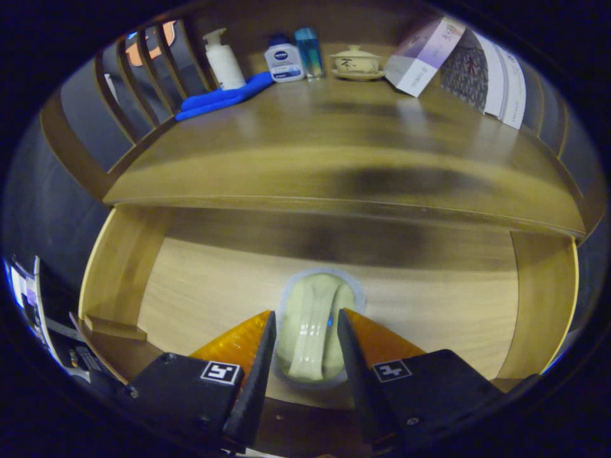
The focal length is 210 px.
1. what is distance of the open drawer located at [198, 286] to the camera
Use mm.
The open drawer located at [198, 286] sits about 219 millimetres away.
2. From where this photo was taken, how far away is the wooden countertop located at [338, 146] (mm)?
It's 133 millimetres away.
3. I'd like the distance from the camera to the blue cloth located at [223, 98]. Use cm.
Somewhere near 22.8 centimetres.
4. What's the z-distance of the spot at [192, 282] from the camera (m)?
Roughly 0.223 metres.
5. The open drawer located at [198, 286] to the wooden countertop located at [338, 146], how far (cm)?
Just about 22.7 centimetres.
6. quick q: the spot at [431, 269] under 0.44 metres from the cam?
Yes
